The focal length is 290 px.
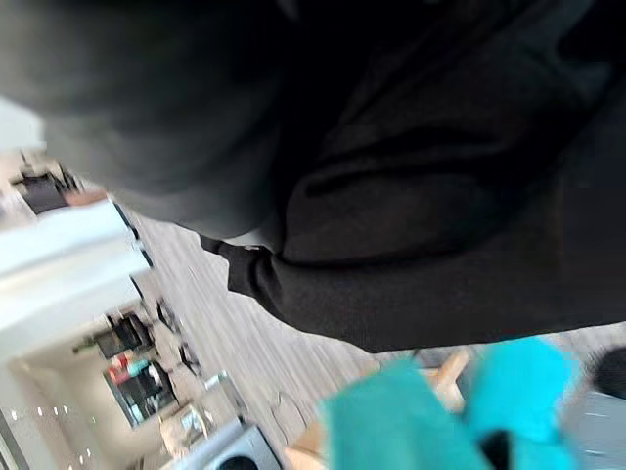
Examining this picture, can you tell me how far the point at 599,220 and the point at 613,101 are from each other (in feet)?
0.092

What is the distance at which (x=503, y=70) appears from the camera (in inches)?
3.43

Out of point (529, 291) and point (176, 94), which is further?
point (529, 291)

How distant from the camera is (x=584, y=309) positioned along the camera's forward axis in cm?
8.0

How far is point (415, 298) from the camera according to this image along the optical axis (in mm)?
88

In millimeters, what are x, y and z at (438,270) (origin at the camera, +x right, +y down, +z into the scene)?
(37, 7, 83)

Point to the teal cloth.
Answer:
(421, 420)

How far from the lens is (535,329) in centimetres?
8.7

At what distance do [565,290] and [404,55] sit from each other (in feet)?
0.268

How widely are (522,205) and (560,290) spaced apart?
0.027 meters

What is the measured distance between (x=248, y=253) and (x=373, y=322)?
0.173 ft

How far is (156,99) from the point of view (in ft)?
0.167

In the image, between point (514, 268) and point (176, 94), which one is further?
point (514, 268)

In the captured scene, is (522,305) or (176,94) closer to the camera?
(176,94)

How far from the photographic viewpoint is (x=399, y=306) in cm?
9.0

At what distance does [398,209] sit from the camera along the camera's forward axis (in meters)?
0.093

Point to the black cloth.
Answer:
[440,214]

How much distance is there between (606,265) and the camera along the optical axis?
7.3 centimetres

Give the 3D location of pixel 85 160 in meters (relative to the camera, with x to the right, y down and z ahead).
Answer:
(-0.045, -0.018, 0.060)
